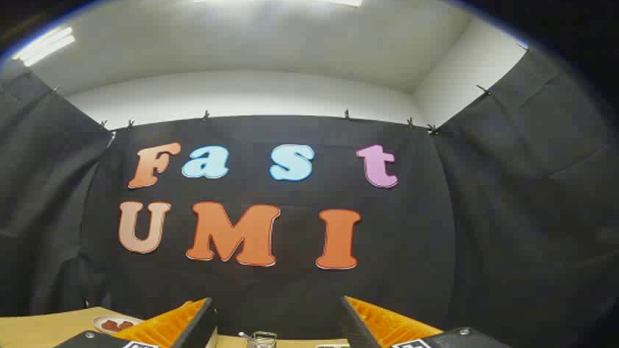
From the camera, how far is the spot at (356,295) (inches)?
Answer: 32.7 in.
Give me the depth of the spot at (133,196). [inches]
Answer: 35.9 in.
Estimate how far from the lens the spot at (108,186) is. [inches]
Answer: 36.0 in.
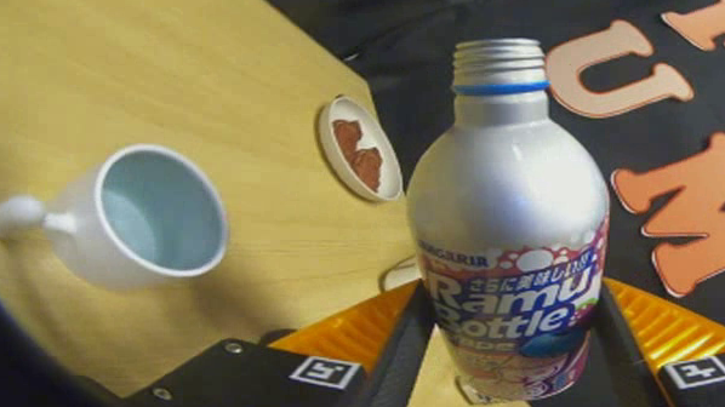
From the camera, how far is the small round coaster at (358,148) (inches)?
Answer: 23.9 in.
Give me the depth of the silver bottle at (508,206). [inches]
Answer: 3.8 in.
Estimate how far from the lens the spot at (587,28) is. [inches]
Answer: 26.4 in.
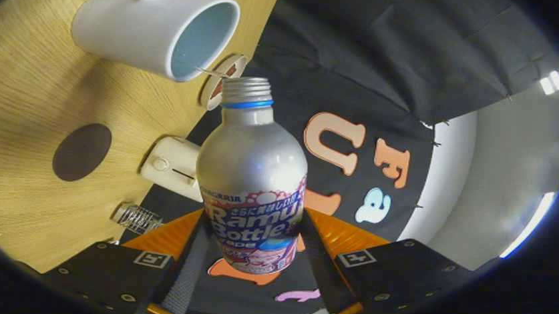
From the camera, how far is the cup at (157,30) (inches)?
Answer: 3.0 in.
Give me the depth of the coaster at (81,152). [inches]
Answer: 6.8 in.
Estimate how far from the lens the spot at (260,150) is. [inches]
Answer: 4.1 in.
